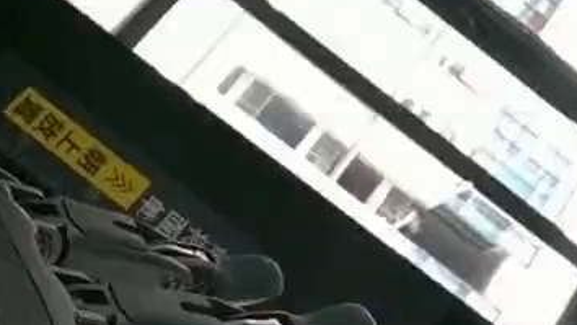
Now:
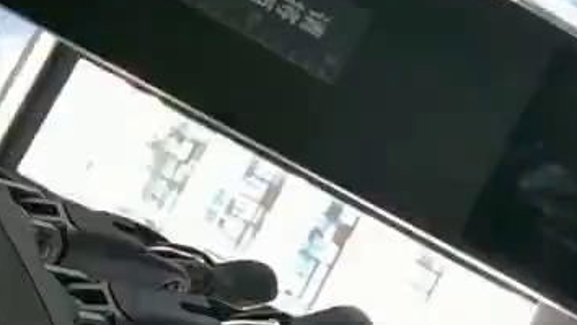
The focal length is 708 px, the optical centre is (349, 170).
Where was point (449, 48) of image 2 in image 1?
[341, 297]
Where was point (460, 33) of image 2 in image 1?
[353, 284]
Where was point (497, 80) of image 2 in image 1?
out of view
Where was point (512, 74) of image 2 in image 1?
out of view
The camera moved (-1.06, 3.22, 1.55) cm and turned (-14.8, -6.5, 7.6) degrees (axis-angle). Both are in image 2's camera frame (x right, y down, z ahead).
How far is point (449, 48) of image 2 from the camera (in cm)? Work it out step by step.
In image 1: (341, 297)
Lens distortion: small
Corrected for the turn = (341, 297) rotated by (14.8, 6.5, -7.6) degrees = (426, 108)
Disparity in y = 108 − 48 = 60 px
Pixels from centre = 108 − 170 = -62 px
Depth = (focal length × move down − pixels from centre × move ahead) / disparity = (708 × 3.22 − (-62) × 1.55) / 60 = (2279.76 − (-96.1)) / 60 = 2375.86 / 60 = 39.6 cm
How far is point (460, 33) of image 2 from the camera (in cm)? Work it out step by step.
In image 1: (353, 284)
Lens distortion: small
Corrected for the turn = (353, 284) rotated by (14.8, 6.5, -7.6) degrees = (437, 94)
Disparity in y = 94 − 33 = 61 px
Pixels from centre = 94 − 170 = -76 px
Depth = (focal length × move down − pixels from centre × move ahead) / disparity = (708 × 3.22 − (-76) × 1.55) / 61 = (2279.76 − (-117.8)) / 61 = 2397.56 / 61 = 39.3 cm
